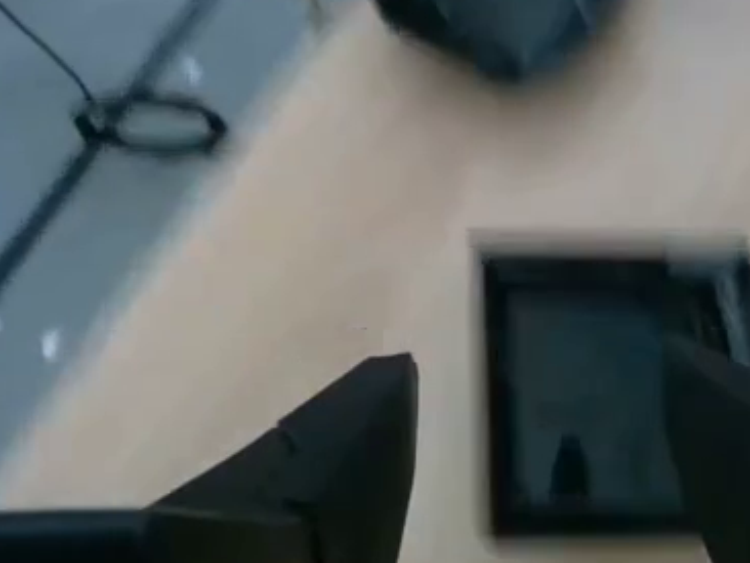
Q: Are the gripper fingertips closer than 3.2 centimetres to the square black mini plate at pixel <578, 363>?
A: No.
